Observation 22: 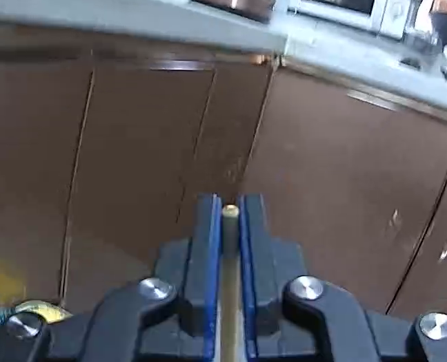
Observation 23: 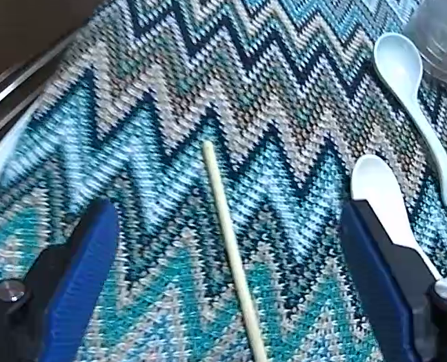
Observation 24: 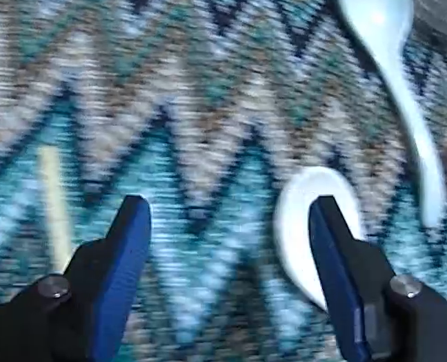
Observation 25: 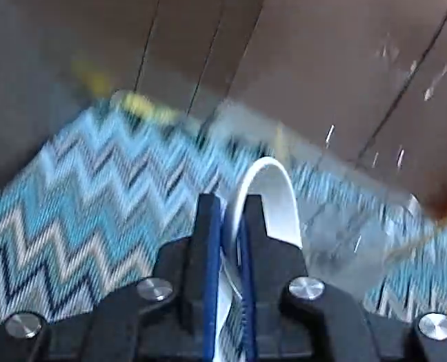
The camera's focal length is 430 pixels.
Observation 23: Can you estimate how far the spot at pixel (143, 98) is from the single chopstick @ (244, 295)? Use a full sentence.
Measured point to point, the single chopstick @ (244, 295) and the spot at pixel (143, 98) are 13.1 centimeters apart.

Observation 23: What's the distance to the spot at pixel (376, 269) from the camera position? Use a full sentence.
In camera coordinates, the spot at pixel (376, 269) has a depth of 9.2 centimeters.

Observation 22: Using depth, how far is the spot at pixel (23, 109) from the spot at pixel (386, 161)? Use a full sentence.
The Euclidean distance from the spot at pixel (23, 109) to the spot at pixel (386, 161) measures 76.4 centimeters.

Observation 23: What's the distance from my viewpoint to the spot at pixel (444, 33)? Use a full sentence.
The estimated depth of the spot at pixel (444, 33) from the camera is 30.7 centimeters.

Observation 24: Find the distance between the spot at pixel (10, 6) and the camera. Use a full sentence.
The spot at pixel (10, 6) has a depth from the camera of 15.8 centimeters.

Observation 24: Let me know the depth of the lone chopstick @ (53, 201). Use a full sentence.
The lone chopstick @ (53, 201) appears at a camera distance of 14.6 centimeters.

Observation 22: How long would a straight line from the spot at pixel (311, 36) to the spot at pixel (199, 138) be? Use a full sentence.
The distance from the spot at pixel (311, 36) to the spot at pixel (199, 138) is 88.6 centimeters.

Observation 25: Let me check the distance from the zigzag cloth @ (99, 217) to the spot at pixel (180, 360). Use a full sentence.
The estimated distance from the spot at pixel (180, 360) to the zigzag cloth @ (99, 217) is 36.3 centimeters.

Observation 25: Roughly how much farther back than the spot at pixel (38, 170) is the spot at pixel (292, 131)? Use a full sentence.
The spot at pixel (292, 131) is farther from the camera than the spot at pixel (38, 170) by 86.4 centimeters.

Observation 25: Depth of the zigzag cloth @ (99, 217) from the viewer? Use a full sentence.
The zigzag cloth @ (99, 217) appears at a camera distance of 42.0 centimeters.

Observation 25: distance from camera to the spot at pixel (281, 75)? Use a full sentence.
The spot at pixel (281, 75) sits 118.9 centimeters from the camera.

